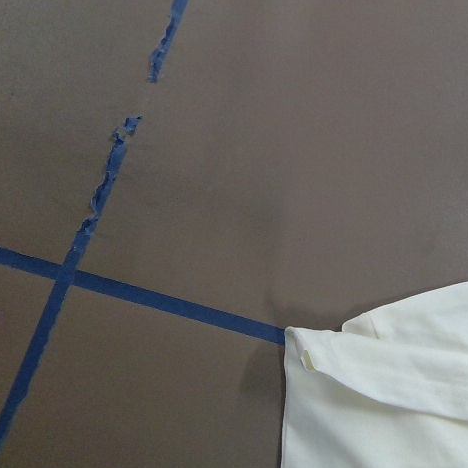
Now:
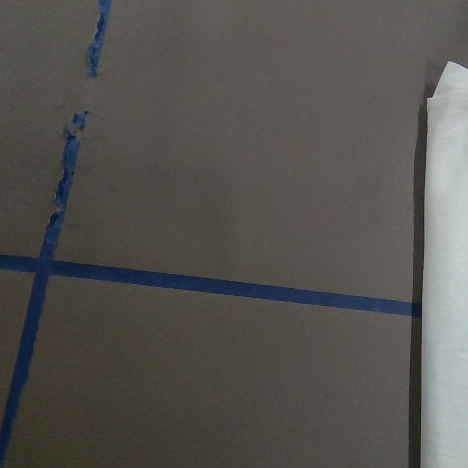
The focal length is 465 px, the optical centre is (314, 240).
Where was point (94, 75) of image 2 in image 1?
[154, 81]
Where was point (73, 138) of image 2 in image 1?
[121, 143]
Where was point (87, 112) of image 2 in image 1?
[140, 118]
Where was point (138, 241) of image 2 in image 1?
[169, 263]
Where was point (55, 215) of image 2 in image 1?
[87, 222]
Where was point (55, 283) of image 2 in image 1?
[74, 294]
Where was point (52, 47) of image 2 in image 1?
[116, 45]
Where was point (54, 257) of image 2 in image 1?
[78, 266]
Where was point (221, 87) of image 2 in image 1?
[283, 113]
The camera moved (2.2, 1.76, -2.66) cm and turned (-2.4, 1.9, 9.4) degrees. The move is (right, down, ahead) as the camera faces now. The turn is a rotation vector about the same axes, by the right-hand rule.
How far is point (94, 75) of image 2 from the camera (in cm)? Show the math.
In image 1: (154, 81)
Lens distortion: small
With the camera's turn undone = (154, 81) rotated by (2.4, -1.9, -9.4) degrees = (108, 87)
Shift in x = 108 - 94 = 14 px
Pixels from centre = 108 - 314 = -206 px
Depth = (focal length × move right - pixels from centre × move ahead) / shift = (465 × 2.2 - (-206) × (-2.66)) / 14 = (1023 - 547.96) / 14 = 475.04 / 14 = 33.9 cm
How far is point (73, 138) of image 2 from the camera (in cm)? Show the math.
In image 1: (121, 143)
Lens distortion: small
With the camera's turn undone = (121, 143) rotated by (2.4, -1.9, -9.4) degrees = (86, 156)
Shift in y = 156 - 138 = 18 px
Pixels from centre = 156 - 240 = -84 px
Depth = (focal length × move down - pixels from centre × move ahead) / shift = (465 × 1.76 - (-84) × (-2.66)) / 18 = (818.4 - 223.44) / 18 = 594.96 / 18 = 33.1 cm
